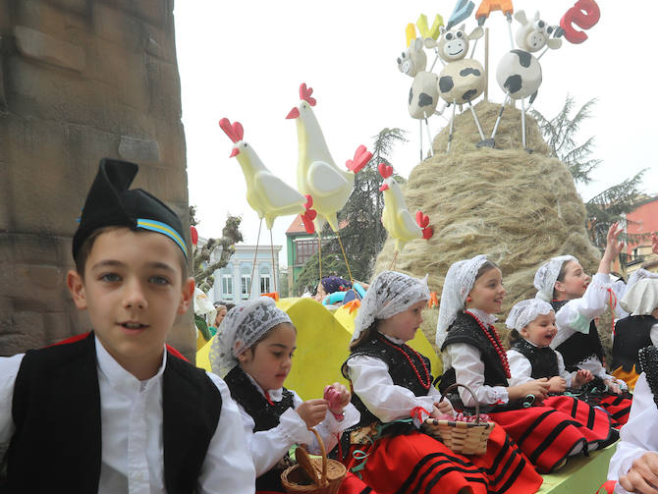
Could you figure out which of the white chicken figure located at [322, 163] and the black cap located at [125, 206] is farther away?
the white chicken figure
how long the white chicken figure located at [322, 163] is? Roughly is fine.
about 3 feet
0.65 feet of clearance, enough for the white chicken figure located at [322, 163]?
no
